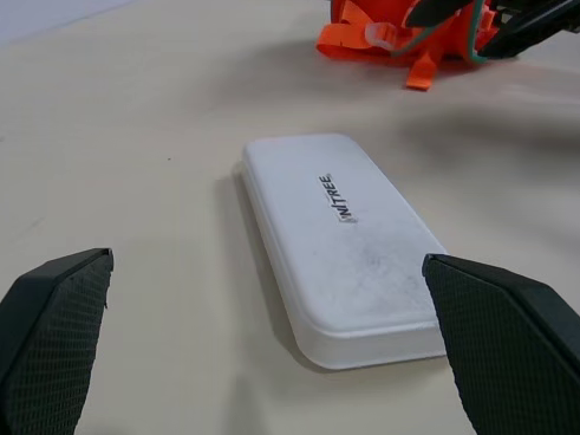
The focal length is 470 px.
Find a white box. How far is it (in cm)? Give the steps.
Position in the image: (350, 237)
Opposite edges: (274, 273), (424, 223)
Span in the image = √((424 - 274)² + (273 - 223)²) = 158 px
Actual span ≈ 8.2 cm
Depth = focal length · actual span / span in the image = 470 · 8.2 / 158 = 24.4 cm
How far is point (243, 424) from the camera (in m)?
0.194
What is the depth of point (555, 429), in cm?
6.3
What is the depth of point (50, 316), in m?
0.070
